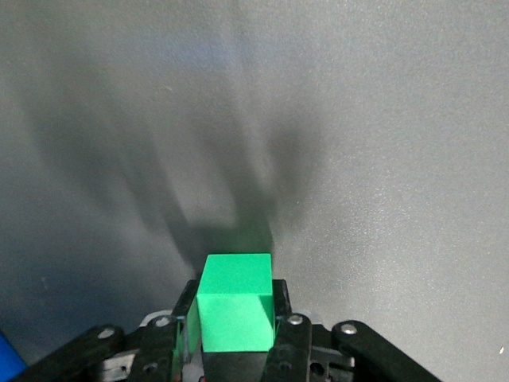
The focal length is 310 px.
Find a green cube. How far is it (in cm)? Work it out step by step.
Location: (235, 302)
Edges: (234, 255), (236, 351)
Apparent span = sqrt((236 - 234)^2 + (351 - 255)^2) = 96 px
Real span: about 4.7 cm
Distance from the camera = focal length * real span / apparent span = 310 * 4.7 / 96 = 15.2 cm
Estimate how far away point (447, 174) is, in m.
0.145
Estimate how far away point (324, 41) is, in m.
0.129
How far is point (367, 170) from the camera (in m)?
0.148
